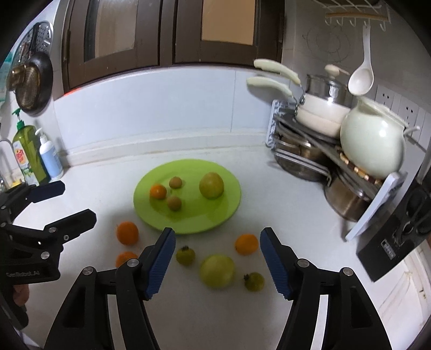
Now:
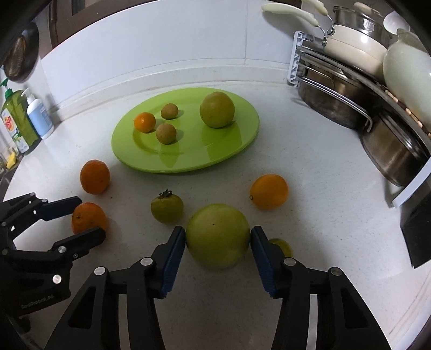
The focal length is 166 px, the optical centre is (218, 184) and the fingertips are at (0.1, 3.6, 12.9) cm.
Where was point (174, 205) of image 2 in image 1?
[190, 255]
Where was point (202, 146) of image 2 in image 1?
[202, 213]
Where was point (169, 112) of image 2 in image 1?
[176, 184]
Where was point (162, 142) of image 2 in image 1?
[172, 210]
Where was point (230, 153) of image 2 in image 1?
[222, 220]
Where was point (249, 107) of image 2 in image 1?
[234, 179]
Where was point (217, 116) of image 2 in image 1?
[212, 191]
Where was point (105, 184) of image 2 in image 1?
[136, 239]
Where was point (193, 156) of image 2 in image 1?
[196, 222]
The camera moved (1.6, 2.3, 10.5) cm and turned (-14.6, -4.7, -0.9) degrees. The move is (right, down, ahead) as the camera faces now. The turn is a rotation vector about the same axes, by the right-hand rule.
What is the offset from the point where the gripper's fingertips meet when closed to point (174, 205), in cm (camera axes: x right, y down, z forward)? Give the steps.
Same point in image 1: (190, 255)
Lens distortion: too large to triangulate
Depth by eye ≈ 13.7 cm
Right of the camera = (x − centre x) × depth / focal length = (174 − 218) × 13.7 / 166 = -3.6 cm
Down from the camera = (y − centre y) × depth / focal length = (205 − 184) × 13.7 / 166 = 1.7 cm
Offset = (right, down, depth) − fingertips = (-3.6, 1.7, 13.7) − (0.1, 3.6, 12.9) = (-3.7, -1.9, 0.8) cm
Between the fingers? maybe
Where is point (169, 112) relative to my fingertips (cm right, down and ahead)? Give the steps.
Same point in image 1: (176, 184)
Lens distortion: too large to triangulate
Depth by eye ≈ 23.6 cm
Right of the camera ≈ -7.7 cm
Down from the camera ≈ -11.4 cm
Offset = (right, down, depth) − fingertips = (-7.7, -11.4, 23.6) − (0.1, 3.6, 12.9) = (-7.8, -15.0, 10.7) cm
Between the fingers? no
